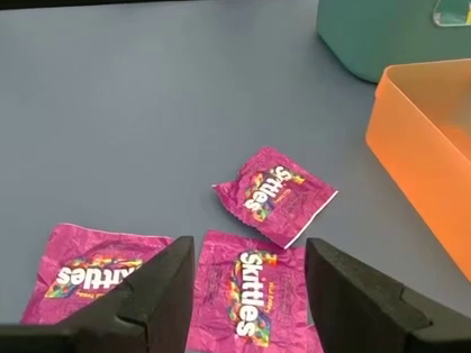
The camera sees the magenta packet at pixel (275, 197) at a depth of 0.27 m.
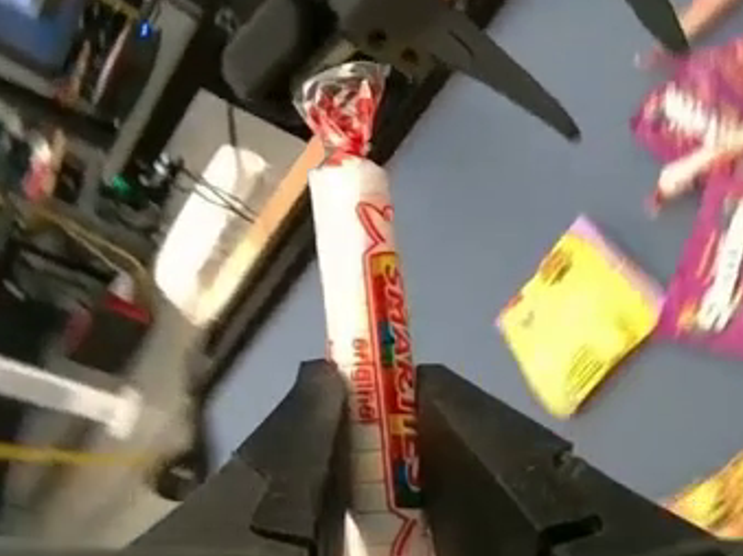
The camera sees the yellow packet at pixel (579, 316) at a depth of 0.35 m.
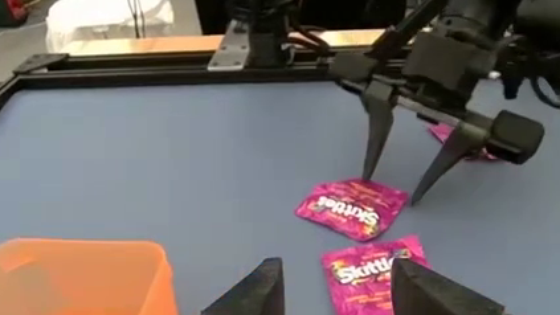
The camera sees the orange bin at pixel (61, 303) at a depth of 0.32 m.
